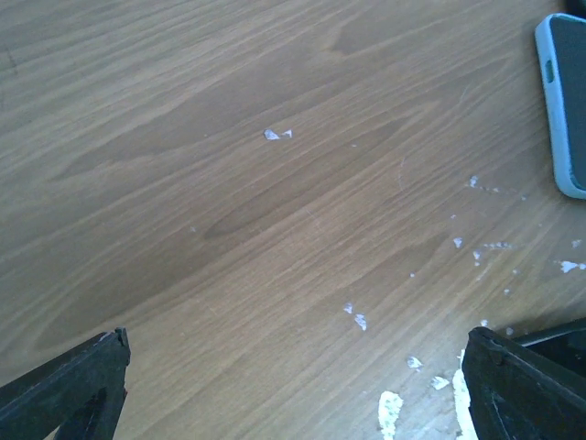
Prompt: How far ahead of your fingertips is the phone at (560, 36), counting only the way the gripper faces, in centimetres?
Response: 24.0 centimetres

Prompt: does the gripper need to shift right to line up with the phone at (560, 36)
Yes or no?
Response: yes

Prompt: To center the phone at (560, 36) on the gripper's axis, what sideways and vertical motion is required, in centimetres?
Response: right by 20.8 centimetres, then up by 8.4 centimetres

